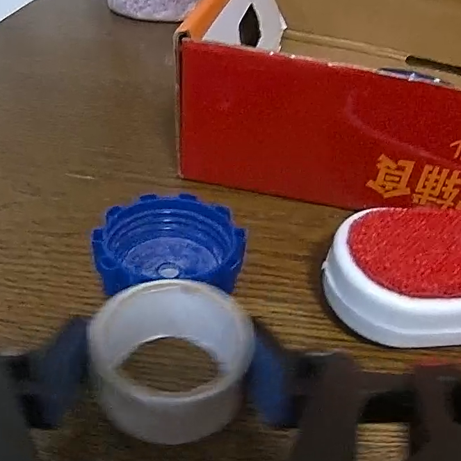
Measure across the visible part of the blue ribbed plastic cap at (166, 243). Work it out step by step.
Real size: about 5.4 cm
Edges: (90, 245), (246, 242)
Size in the image = sqrt((246 - 90)^2 + (245 - 242)^2) = 156 px
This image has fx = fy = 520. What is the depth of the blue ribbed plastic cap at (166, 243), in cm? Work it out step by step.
Depth = focal length * real size / size in the image = 520 * 5.4 / 156 = 18.0 cm
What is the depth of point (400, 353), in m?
0.164
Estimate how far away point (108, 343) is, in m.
0.140
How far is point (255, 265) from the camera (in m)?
0.200
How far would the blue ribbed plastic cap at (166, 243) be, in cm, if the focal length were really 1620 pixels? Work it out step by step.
Depth = focal length * real size / size in the image = 1620 * 5.4 / 156 = 56.1 cm
